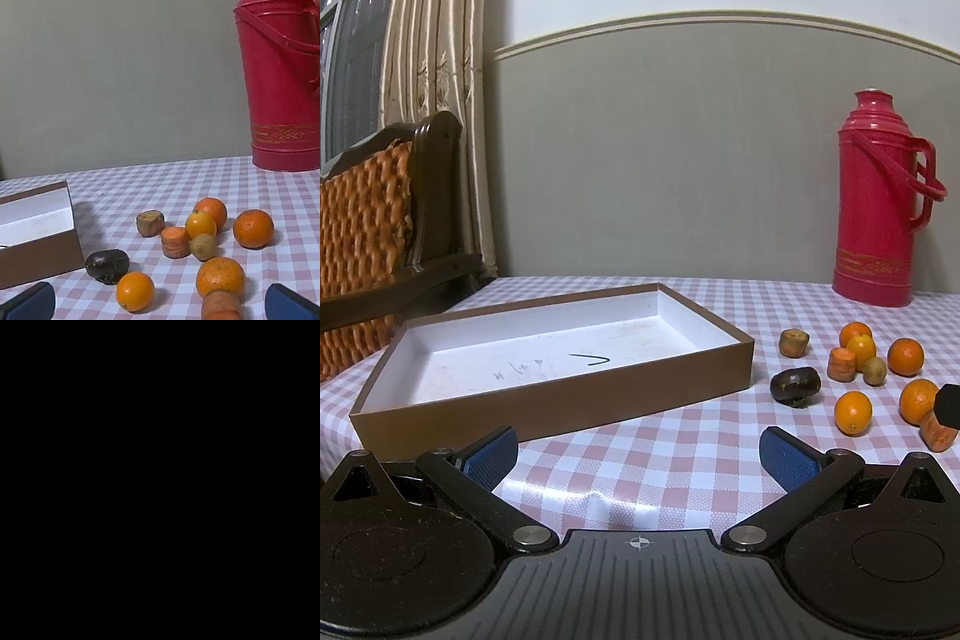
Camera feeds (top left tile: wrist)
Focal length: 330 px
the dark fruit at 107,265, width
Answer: Approximately 42 mm.
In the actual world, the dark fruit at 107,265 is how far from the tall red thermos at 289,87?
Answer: Approximately 387 mm.
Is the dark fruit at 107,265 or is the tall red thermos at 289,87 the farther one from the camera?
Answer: The tall red thermos.
